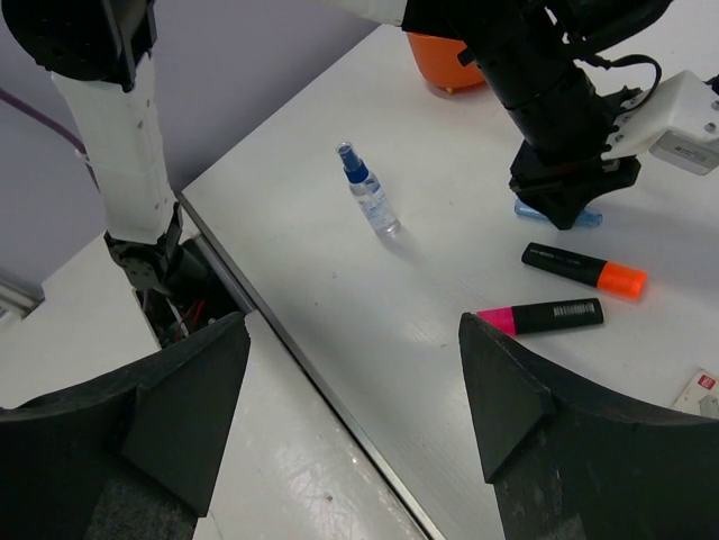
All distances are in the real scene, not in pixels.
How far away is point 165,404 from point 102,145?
348 mm

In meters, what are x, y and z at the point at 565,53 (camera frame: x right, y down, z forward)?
(0.129, -0.140, 0.286)

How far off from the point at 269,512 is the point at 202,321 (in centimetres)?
25.2

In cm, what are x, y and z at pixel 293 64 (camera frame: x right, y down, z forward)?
(-13.9, -37.3, 81.0)

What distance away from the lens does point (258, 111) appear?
2.673ft

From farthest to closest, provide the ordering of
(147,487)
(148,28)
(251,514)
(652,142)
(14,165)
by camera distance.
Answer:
(14,165), (251,514), (148,28), (652,142), (147,487)

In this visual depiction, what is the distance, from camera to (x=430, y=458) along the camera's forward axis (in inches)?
14.40

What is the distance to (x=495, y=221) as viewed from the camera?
474 millimetres

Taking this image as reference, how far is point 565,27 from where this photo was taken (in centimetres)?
27.8

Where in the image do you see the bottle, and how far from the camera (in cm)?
[369, 194], 46.6 cm

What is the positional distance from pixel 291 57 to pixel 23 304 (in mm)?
622

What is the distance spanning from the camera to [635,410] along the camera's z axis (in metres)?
0.070

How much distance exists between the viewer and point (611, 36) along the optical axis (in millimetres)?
269

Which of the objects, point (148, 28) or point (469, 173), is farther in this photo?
point (469, 173)

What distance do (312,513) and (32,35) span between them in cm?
39.9

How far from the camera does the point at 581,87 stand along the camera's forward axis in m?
0.302

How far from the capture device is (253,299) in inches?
21.56

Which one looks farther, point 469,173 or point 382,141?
point 382,141
